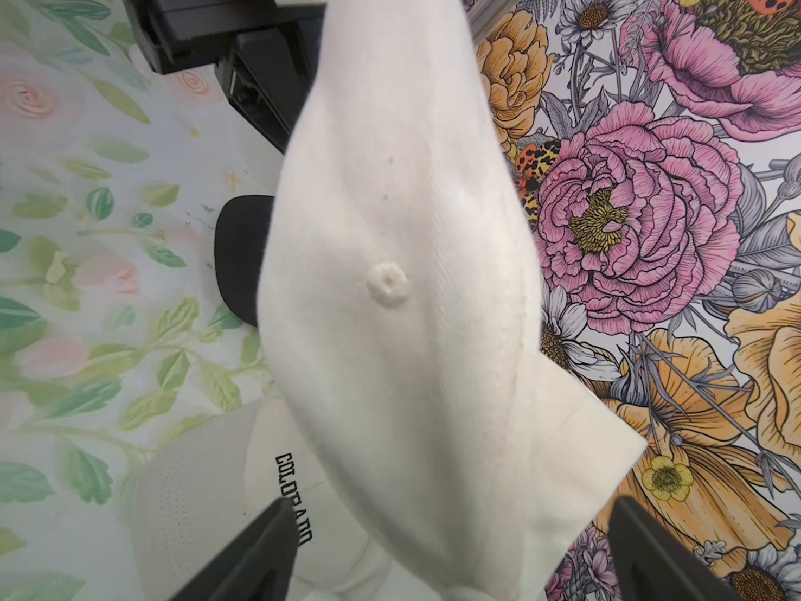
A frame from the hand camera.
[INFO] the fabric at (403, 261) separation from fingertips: 6.2 centimetres
